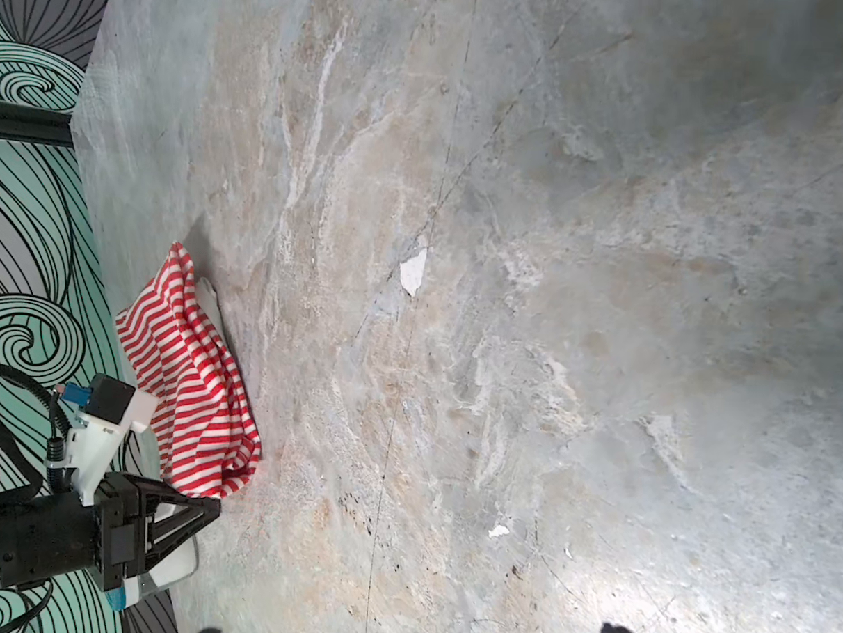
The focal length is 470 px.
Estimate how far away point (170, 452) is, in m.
0.41
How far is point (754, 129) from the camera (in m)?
0.12
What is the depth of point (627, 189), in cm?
14.2
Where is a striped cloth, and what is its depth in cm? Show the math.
Position in the image: (183, 364)
Edges: (154, 277), (223, 496)
Span in pixels = √((223 − 154)² + (496 − 277)²) = 230 px
Actual span ≈ 17.2 cm
Distance = focal length × actual span ÷ span in pixels = 470 × 17.2 ÷ 230 = 35.1 cm
